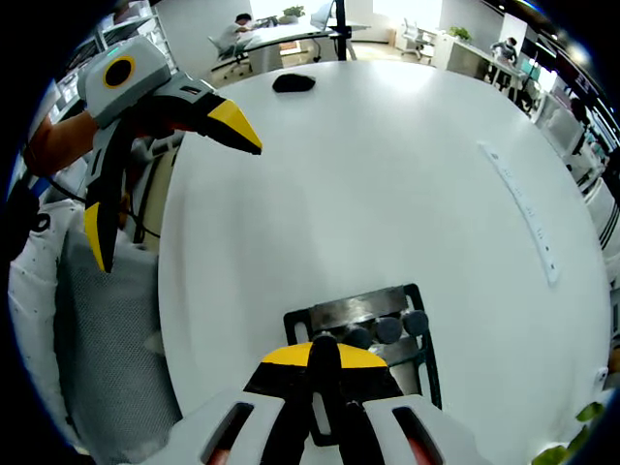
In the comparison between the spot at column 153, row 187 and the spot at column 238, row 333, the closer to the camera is the spot at column 238, row 333.
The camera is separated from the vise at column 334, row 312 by 15.2 centimetres.
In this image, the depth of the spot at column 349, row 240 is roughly 22.0 centimetres.
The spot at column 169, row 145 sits 89.1 centimetres from the camera.
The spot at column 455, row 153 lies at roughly 26.5 centimetres from the camera.
